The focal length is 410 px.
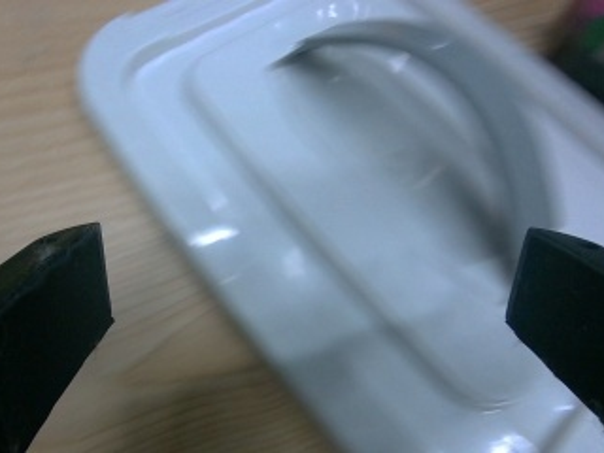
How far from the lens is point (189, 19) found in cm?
18.7

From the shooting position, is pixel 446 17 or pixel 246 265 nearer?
pixel 246 265

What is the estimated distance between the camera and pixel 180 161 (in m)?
0.149

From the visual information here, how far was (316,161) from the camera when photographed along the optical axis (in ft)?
0.533

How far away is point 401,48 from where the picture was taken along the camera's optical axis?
190 mm

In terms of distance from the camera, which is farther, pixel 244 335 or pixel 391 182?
pixel 391 182

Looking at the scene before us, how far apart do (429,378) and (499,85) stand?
0.433 ft

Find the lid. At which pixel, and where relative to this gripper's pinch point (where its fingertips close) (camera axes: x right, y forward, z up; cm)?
(342, 216), offset (1.4, 4.0, 1.1)

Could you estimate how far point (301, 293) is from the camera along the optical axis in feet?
0.458

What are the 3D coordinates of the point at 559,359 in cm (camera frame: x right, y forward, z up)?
(4.5, 7.5, -2.3)

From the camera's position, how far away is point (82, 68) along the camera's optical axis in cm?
16.5

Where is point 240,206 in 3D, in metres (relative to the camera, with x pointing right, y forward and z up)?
(-0.022, 0.147, 0.007)

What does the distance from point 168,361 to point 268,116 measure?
10.2 centimetres

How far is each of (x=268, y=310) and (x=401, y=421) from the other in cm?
5.3

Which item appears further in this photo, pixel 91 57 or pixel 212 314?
pixel 91 57

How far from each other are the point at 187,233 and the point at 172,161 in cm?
2.8

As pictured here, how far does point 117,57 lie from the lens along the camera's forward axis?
17.0cm

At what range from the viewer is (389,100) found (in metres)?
0.178
